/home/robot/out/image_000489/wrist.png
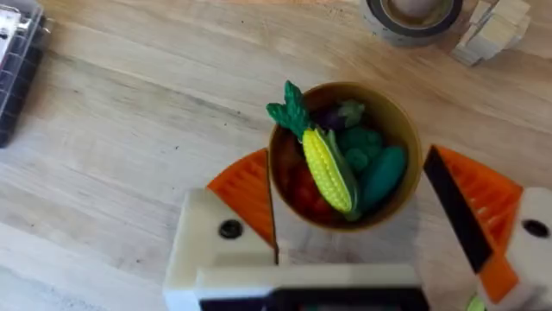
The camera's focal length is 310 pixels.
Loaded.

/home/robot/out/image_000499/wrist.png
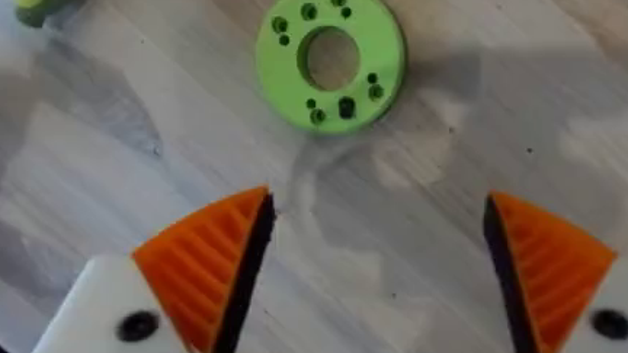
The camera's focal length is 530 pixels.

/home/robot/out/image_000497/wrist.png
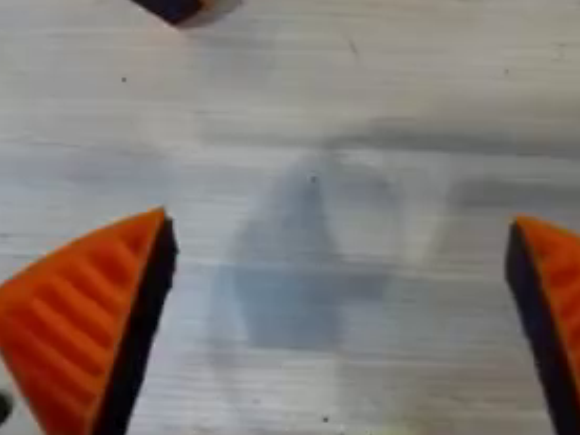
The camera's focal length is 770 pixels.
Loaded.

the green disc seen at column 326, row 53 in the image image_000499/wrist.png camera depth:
33.2 cm.
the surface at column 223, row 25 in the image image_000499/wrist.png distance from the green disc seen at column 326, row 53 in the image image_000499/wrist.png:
6.8 cm.
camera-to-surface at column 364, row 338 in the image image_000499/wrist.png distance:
36.6 cm.
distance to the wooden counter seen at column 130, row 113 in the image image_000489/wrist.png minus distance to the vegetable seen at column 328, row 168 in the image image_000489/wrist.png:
13.5 cm.
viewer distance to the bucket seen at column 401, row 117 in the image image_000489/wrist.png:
30.9 cm.
